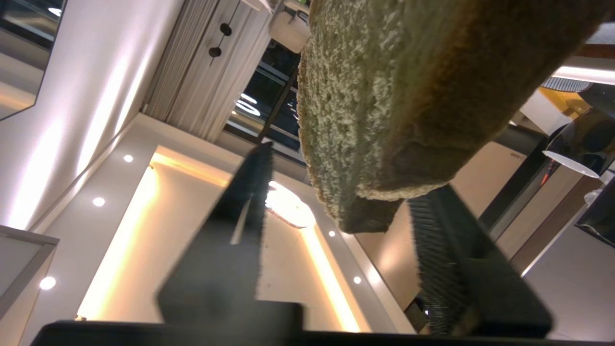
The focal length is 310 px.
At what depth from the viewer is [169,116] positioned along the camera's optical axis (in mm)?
4068

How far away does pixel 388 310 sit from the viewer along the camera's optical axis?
335.7 cm

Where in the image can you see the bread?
(384,96)

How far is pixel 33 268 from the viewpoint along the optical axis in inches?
22.15

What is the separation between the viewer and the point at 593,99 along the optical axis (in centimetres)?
42.4

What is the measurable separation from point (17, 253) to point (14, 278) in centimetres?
5.6

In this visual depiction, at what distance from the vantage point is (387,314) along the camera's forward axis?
131.70 inches

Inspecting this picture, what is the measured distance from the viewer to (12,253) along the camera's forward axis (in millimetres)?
565

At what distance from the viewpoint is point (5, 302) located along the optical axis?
500mm

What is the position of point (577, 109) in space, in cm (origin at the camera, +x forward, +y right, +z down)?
(53.0, 45.9, -11.1)

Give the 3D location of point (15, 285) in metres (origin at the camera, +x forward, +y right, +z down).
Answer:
(0.525, -0.506, 0.192)

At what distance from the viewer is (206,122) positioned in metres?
4.148
